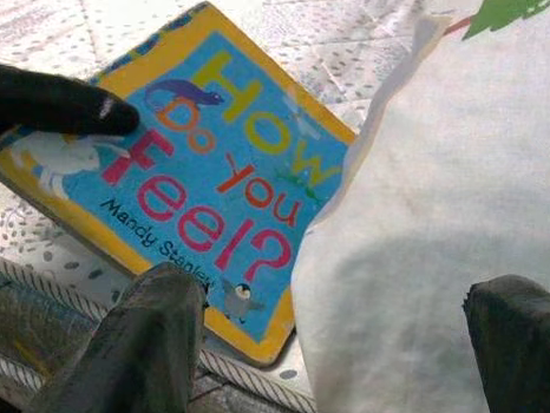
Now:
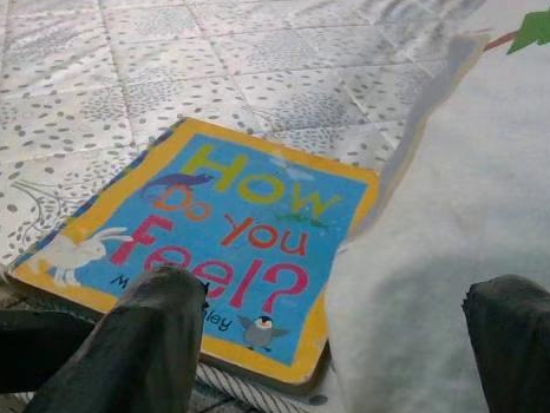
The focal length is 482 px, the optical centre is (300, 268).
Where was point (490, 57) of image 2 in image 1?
[447, 42]
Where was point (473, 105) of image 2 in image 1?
[428, 91]
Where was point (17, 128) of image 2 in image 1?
out of view
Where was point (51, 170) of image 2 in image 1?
hidden
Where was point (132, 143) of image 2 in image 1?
hidden
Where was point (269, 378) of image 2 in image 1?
[243, 353]
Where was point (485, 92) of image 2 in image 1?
[439, 79]
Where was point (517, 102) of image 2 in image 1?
[467, 88]
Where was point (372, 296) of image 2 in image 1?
[332, 276]
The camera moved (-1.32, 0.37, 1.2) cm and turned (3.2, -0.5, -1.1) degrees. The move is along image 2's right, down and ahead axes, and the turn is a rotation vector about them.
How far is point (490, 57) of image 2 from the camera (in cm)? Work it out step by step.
Match in image 1: (447, 42)
Lens distortion: small
Corrected for the turn = (447, 42) rotated by (-3.2, 0.5, 1.1) degrees = (452, 76)
Shift in x = 452 − 490 = -38 px
Pixels from centre = 452 − 300 = 152 px
Depth = (focal length × move right − pixels from centre × move ahead) / shift = (482 × (-1.32) − 152 × 1.2) / (-38) = (-636.24 − 182.4) / (-38) = -818.64 / (-38) = 21.5 cm
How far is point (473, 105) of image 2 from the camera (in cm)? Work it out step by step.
Match in image 1: (428, 91)
Lens distortion: small
Corrected for the turn = (428, 91) rotated by (-3.2, 0.5, 1.1) degrees = (433, 123)
Shift in x = 433 − 473 = -40 px
Pixels from centre = 433 − 300 = 133 px
Depth = (focal length × move right − pixels from centre × move ahead) / shift = (482 × (-1.32) − 133 × 1.2) / (-40) = (-636.24 − 159.6) / (-40) = -795.84 / (-40) = 19.9 cm
